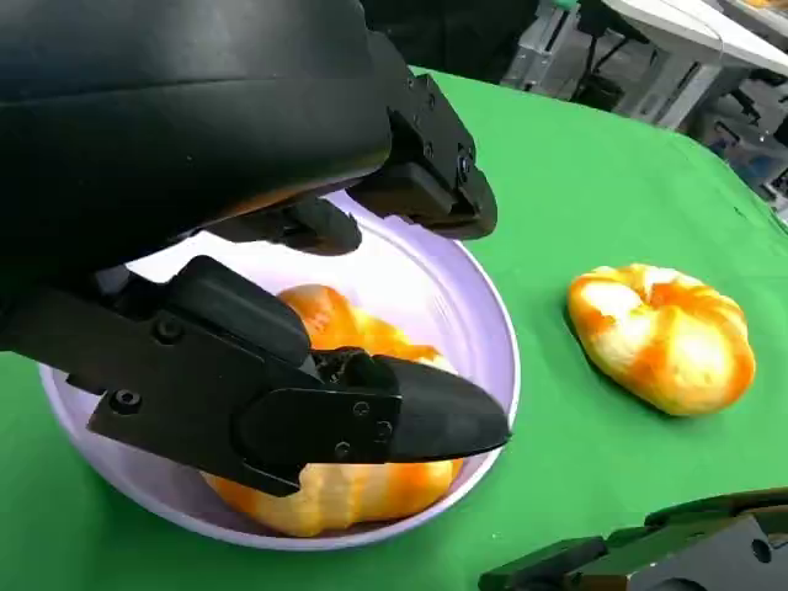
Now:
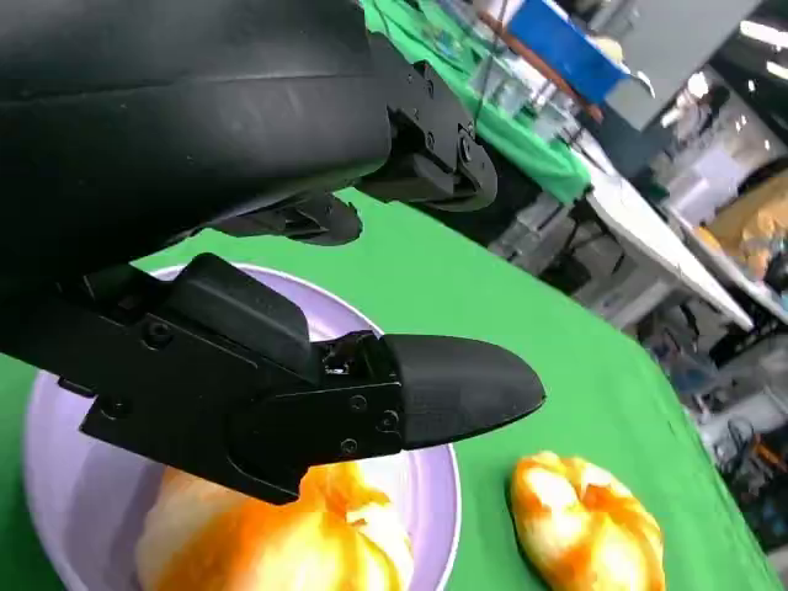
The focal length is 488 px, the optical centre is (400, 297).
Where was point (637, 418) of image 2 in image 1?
[697, 210]
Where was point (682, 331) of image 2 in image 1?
[739, 119]
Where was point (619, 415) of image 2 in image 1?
[677, 213]
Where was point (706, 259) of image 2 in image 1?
[752, 22]
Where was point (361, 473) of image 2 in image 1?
[405, 336]
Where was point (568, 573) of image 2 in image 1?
[646, 373]
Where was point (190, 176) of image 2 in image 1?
on the gripper
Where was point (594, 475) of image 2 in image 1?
[657, 276]
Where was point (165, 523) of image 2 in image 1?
hidden
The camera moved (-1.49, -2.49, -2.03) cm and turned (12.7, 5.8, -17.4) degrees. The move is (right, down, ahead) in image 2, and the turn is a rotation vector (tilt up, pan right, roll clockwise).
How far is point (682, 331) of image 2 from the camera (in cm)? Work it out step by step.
Match in image 1: (739, 119)
Lens distortion: small
Corrected for the turn = (739, 119) rotated by (-12.7, -5.8, 17.4) degrees = (680, 330)
Parallax in x = 680 - 682 = -2 px, too small to triangulate
Depth by eye ~ 331.9 cm
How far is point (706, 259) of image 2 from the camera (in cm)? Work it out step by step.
Match in image 1: (752, 22)
Lens distortion: small
Corrected for the turn = (752, 22) rotated by (-12.7, -5.8, 17.4) degrees = (703, 254)
Parallax in y = 254 - 259 = -5 px, too small to triangulate
Depth by eye ~ 220.8 cm
